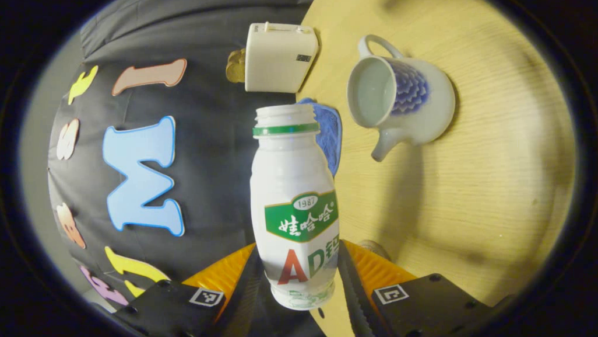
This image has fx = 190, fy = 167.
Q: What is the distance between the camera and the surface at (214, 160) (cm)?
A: Its depth is about 44 centimeters.
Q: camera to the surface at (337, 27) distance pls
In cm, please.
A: I'd estimate 28 centimeters.
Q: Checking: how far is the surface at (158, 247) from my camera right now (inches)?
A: Maybe 14 inches.
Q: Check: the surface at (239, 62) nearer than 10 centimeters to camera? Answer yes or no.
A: No.
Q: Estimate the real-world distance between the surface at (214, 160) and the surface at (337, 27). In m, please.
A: roughly 0.47 meters
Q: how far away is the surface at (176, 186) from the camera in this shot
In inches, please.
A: 16 inches.
